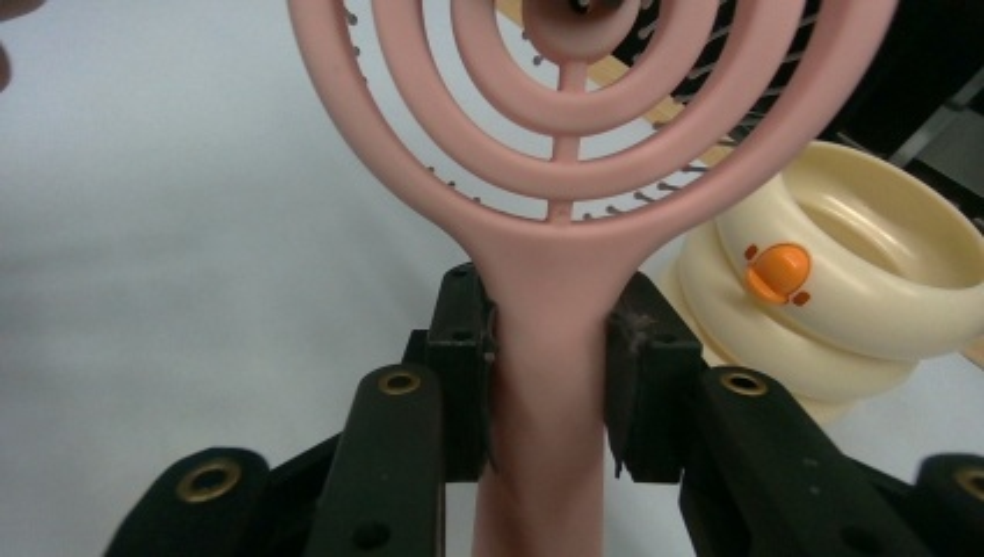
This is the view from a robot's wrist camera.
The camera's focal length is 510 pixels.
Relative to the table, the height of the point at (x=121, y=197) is 0.0 cm.
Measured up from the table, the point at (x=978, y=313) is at 9.2 cm.
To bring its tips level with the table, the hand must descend 10.6 cm.
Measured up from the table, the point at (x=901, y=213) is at 8.7 cm.
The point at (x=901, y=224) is 8.3 cm above the table.
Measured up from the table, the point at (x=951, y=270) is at 8.7 cm.
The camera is 19.3 cm above the table.
